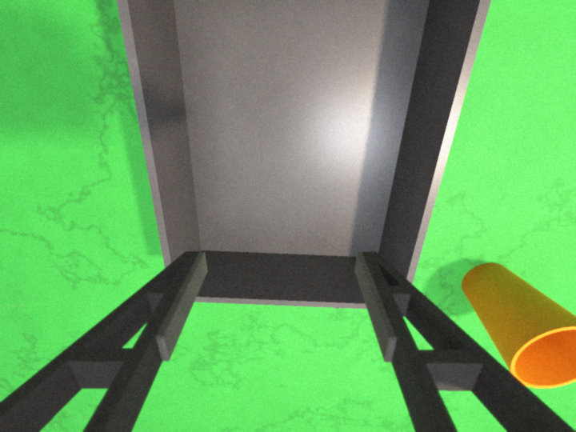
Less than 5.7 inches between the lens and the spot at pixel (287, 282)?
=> No.
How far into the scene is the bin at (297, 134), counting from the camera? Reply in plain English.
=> 9.9 inches from the camera.
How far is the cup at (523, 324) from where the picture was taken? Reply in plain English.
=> Looks like 9.2 inches.
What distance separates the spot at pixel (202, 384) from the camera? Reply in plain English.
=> It's about 15.9 inches away.
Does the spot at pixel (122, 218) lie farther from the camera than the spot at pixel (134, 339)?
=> No.
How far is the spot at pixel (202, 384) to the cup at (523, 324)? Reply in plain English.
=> roughly 15.0 inches
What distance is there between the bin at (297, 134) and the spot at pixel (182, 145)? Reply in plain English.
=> Close to 3.8 inches.
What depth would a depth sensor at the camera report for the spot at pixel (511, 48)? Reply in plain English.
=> Roughly 8.8 inches from the viewpoint.
